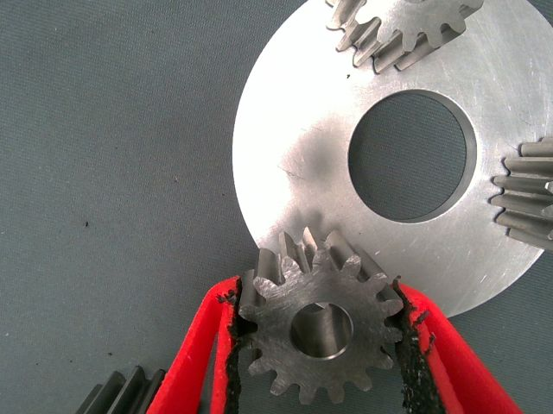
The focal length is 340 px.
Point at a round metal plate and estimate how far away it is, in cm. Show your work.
Location: (306, 99)
Opposite edges: (233, 157), (505, 157)
Span in the image = 505 - 233 = 272 px
Real span ≈ 10.5 cm
Depth = focal length * real span / span in the image = 340 * 10.5 / 272 = 13.1 cm
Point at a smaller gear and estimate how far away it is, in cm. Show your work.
Location: (321, 301)
Opposite edges: (241, 315), (385, 319)
Span in the image = sqrt((385 - 241)^2 + (319 - 315)^2) = 144 px
Real span ≈ 3.5 cm
Depth = focal length * real span / span in the image = 340 * 3.5 / 144 = 8.3 cm
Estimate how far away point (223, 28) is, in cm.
12.5
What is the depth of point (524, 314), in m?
0.152
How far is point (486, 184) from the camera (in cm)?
13.3
